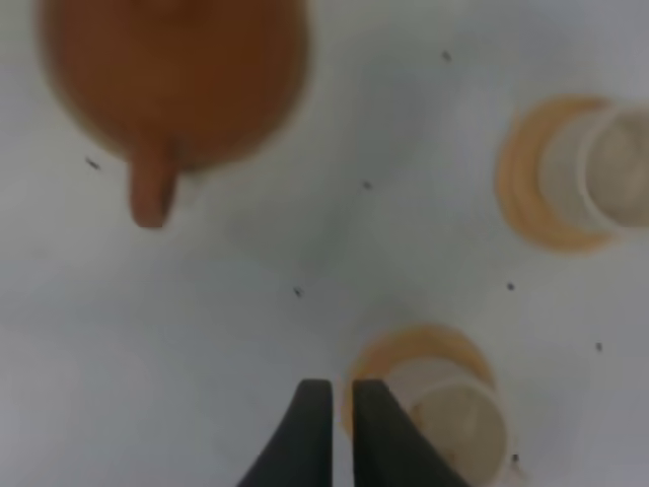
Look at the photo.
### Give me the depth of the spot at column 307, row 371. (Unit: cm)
28.4 cm

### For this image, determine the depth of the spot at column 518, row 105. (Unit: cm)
29.5 cm

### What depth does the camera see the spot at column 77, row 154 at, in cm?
25.5 cm

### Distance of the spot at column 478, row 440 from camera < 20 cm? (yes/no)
No

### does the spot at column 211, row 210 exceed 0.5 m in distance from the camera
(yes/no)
No

